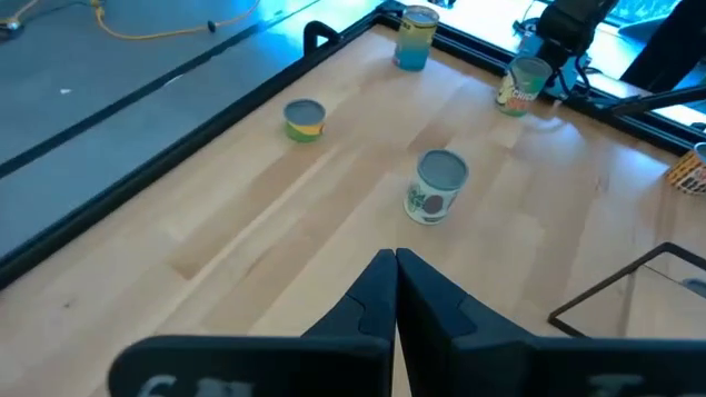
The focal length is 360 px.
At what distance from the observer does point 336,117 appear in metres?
0.607

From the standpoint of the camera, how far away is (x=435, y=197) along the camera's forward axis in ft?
1.452

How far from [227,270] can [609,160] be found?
641 millimetres

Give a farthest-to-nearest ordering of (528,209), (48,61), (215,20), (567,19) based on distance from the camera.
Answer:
(215,20), (48,61), (567,19), (528,209)

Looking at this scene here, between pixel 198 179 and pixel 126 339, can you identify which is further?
pixel 198 179

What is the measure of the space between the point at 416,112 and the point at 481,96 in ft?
0.500

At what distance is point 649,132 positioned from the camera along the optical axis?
2.115 ft

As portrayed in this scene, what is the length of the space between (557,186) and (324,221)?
1.231 ft

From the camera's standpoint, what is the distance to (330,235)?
469 mm

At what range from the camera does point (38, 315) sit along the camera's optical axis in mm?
374

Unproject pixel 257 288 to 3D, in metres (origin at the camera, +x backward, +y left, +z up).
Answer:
(-0.416, 0.111, -0.104)

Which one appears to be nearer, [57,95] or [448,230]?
[448,230]

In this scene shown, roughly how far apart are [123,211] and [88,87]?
6.171 feet

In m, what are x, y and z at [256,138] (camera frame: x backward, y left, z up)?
(-0.560, 0.150, 0.093)

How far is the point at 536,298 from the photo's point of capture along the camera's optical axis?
443 mm

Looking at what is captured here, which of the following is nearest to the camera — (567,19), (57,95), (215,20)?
(567,19)

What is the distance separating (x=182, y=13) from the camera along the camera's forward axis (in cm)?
235.0

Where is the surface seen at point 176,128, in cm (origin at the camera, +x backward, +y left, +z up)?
(-175.9, 86.3, 34.2)

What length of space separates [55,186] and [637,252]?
1.933m

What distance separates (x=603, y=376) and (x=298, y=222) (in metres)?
0.451

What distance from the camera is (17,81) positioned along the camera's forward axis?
185.2 cm

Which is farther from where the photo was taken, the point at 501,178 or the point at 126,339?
the point at 501,178

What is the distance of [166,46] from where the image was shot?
84.42 inches
